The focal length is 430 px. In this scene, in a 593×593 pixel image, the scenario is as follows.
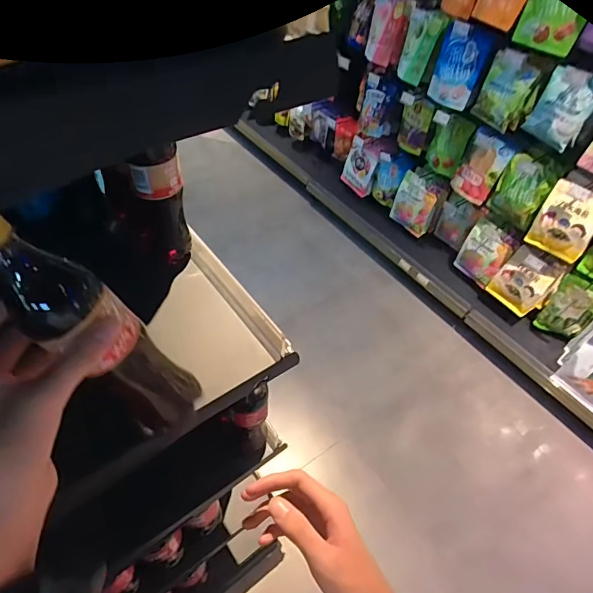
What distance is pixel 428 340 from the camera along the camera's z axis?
2010 mm

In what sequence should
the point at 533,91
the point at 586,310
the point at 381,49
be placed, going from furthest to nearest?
the point at 381,49
the point at 586,310
the point at 533,91

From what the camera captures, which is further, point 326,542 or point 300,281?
point 300,281

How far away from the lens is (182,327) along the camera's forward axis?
0.55m

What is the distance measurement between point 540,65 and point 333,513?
163.8 centimetres

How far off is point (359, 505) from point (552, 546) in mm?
722

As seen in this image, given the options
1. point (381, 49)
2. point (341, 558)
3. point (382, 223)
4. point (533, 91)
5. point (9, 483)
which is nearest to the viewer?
point (9, 483)

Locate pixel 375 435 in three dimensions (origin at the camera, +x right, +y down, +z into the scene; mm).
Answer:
(328, 579, 1800)

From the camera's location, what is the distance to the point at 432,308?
83.63 inches

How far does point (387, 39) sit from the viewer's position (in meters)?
1.83

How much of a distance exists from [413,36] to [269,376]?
1.76 m

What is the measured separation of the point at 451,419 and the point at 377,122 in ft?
4.64

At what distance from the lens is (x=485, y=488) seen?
5.635 feet

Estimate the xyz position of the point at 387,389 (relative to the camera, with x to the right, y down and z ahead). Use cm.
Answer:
(38.0, 38.9, 180.7)

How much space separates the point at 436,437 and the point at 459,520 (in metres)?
0.31

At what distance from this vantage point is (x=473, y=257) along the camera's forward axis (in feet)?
6.48

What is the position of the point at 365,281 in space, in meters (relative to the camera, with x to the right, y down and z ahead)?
(0.350, -0.076, 2.171)

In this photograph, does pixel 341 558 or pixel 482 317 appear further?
pixel 482 317

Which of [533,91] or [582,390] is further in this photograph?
[582,390]

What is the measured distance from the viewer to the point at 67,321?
0.30 metres

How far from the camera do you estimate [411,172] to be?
207.0 centimetres

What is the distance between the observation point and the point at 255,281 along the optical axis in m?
2.08

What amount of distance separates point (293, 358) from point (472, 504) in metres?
1.53
